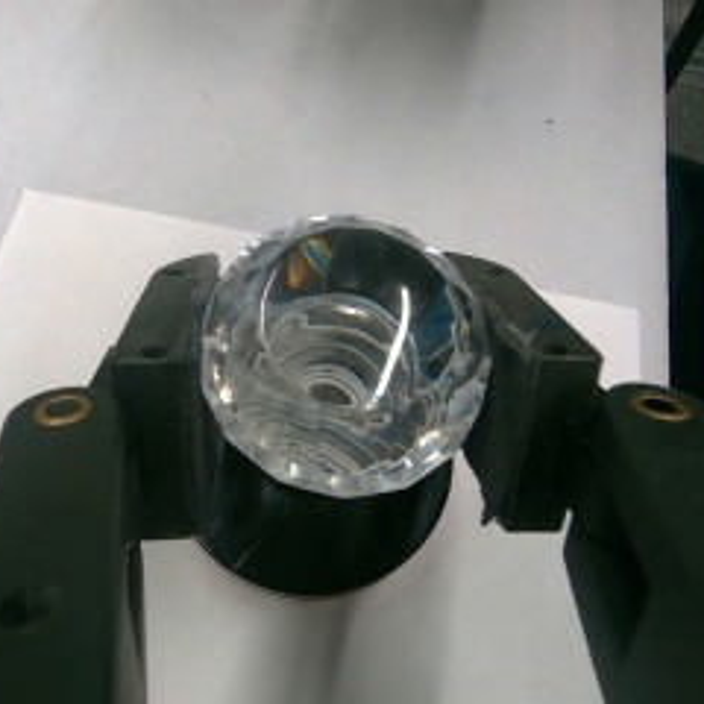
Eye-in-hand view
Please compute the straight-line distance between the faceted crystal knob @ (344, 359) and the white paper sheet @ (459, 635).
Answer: 7.0 cm
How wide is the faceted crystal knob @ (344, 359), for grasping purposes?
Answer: 3.8 cm
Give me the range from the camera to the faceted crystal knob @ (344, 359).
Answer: 8.4 cm
